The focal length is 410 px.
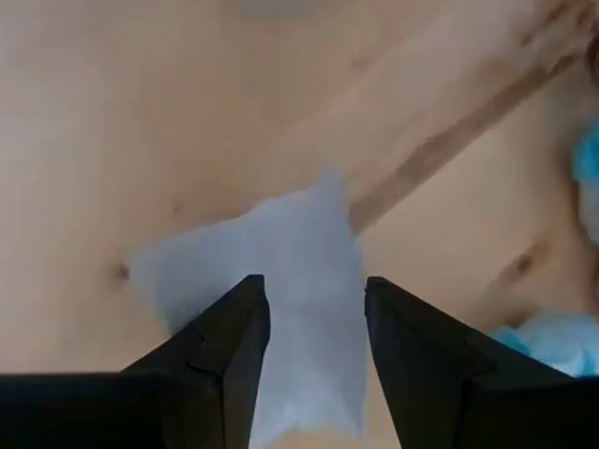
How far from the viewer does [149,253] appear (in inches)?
4.88

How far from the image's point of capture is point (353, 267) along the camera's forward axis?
5.45 inches

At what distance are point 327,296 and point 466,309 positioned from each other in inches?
2.07

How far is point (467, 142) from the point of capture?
14.6 centimetres

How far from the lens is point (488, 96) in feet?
0.48

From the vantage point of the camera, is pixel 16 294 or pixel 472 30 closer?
pixel 16 294

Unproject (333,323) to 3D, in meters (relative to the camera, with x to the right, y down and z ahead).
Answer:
(0.011, 0.034, 0.138)

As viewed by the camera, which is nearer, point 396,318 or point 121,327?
point 396,318

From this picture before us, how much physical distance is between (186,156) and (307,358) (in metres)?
0.08

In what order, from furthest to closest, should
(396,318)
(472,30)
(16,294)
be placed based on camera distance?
(472,30) > (16,294) > (396,318)

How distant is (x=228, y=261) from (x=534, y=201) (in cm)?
11.4

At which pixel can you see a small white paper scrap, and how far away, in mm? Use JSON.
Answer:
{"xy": [292, 261], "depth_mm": 133}

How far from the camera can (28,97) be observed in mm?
116

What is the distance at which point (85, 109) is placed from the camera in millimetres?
119

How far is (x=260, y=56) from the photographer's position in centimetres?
12.9

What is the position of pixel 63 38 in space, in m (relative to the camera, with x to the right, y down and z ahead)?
(-0.071, -0.056, 0.117)

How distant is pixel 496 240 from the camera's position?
15.0 cm

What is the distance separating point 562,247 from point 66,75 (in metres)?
0.18
